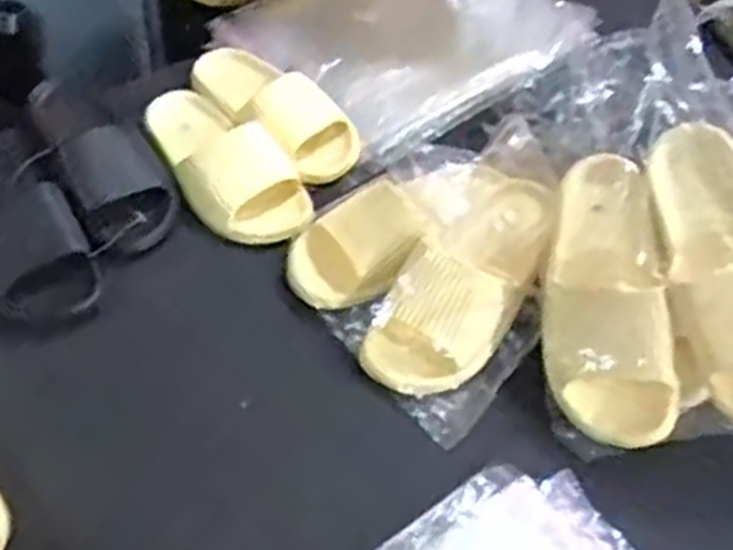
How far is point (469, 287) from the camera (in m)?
0.825
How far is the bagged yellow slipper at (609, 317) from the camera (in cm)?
80.7
